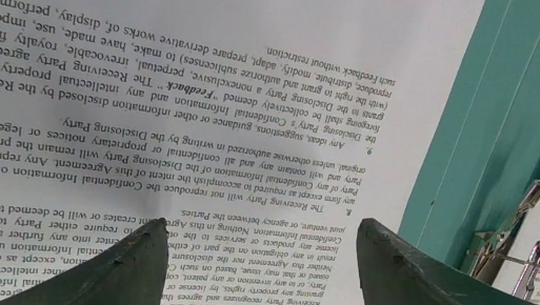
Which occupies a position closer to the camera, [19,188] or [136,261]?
[136,261]

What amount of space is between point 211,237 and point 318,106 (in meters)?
0.060

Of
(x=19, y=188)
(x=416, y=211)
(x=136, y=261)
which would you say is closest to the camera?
(x=136, y=261)

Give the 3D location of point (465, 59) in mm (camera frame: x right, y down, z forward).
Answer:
(74, -35, 173)

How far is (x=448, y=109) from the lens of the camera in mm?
178

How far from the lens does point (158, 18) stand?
0.133 metres

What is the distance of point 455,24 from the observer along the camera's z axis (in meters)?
0.166

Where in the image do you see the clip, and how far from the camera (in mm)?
[535, 253], 217 mm

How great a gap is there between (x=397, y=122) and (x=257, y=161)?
0.056 m

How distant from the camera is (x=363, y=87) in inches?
6.38

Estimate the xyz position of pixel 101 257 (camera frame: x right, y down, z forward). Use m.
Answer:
(-0.041, 0.026, 0.108)

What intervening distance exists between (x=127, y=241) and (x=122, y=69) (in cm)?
5.0

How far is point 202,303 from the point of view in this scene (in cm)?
16.9

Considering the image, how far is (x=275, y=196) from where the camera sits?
0.164 m

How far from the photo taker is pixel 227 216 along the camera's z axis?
161 mm

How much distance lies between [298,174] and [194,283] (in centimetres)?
5.6

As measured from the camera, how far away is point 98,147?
138 mm

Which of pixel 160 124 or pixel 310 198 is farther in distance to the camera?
pixel 310 198
